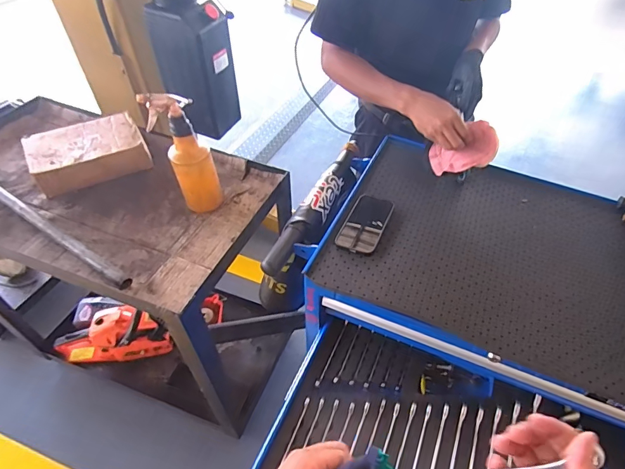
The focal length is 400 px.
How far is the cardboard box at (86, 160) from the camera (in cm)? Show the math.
Opposite edges: (29, 172), (143, 138)
True size: about 30.2 cm
Size in pixels = sqrt((143 - 29)^2 + (172 - 138)^2) = 119 px
Depth = focal length * true size / size in pixels = 400 * 30.2 / 119 = 101.5 cm
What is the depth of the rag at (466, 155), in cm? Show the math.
Opposite edges: (427, 156), (498, 138)
True size: about 16.0 cm
Size in pixels = sqrt((498 - 427)^2 + (156 - 138)^2) = 73 px
Depth = focal length * true size / size in pixels = 400 * 16.0 / 73 = 87.7 cm
